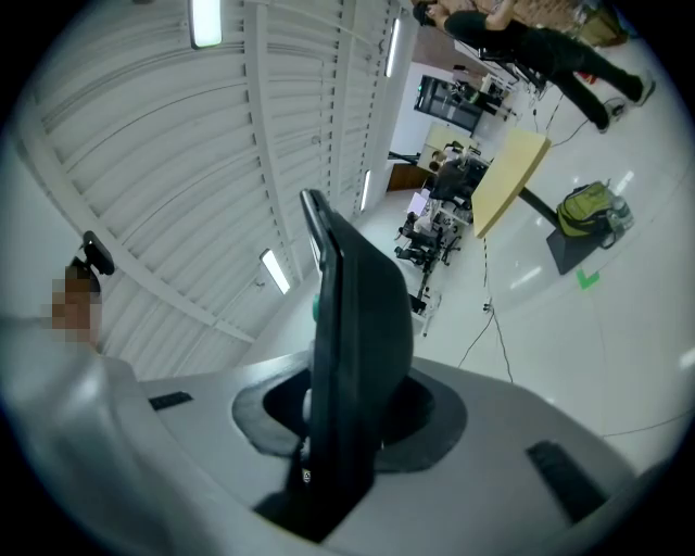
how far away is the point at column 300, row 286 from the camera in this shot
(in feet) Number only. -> 13.0
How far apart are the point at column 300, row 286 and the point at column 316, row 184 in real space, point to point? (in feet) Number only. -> 7.8
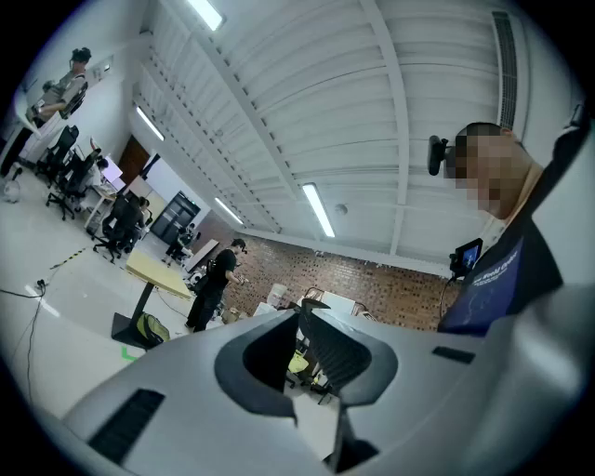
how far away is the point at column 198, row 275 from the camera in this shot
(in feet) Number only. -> 13.2
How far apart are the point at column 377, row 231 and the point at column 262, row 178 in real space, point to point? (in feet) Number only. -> 8.7
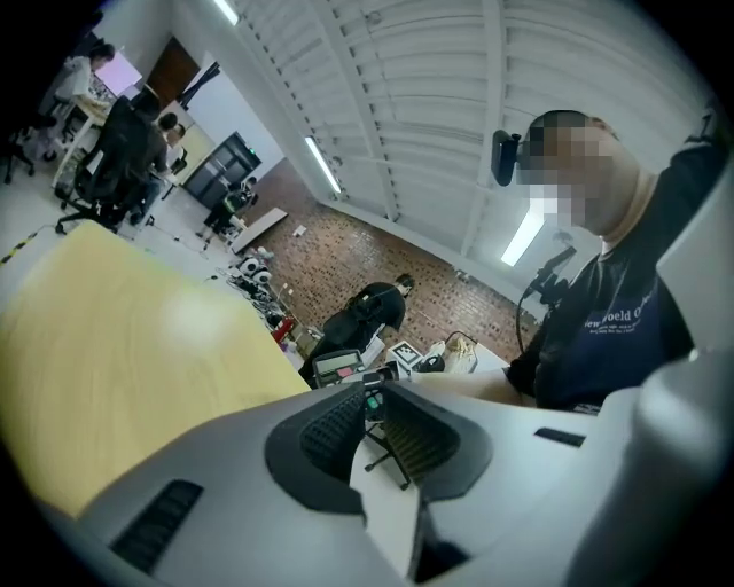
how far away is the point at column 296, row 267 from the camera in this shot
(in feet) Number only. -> 11.9
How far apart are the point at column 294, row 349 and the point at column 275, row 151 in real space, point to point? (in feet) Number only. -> 29.9
